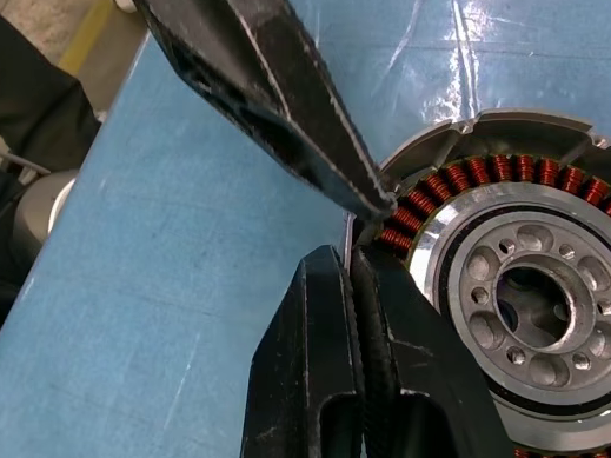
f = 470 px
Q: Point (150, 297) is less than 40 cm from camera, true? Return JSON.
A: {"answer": true}
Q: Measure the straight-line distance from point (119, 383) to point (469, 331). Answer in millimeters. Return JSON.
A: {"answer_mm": 128}
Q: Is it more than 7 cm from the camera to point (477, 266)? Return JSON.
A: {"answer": true}
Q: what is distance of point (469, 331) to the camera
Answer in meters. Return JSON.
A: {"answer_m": 0.098}
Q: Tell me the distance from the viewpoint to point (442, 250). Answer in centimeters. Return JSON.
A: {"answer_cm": 10.6}
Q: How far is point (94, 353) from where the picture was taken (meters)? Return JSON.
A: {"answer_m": 0.173}
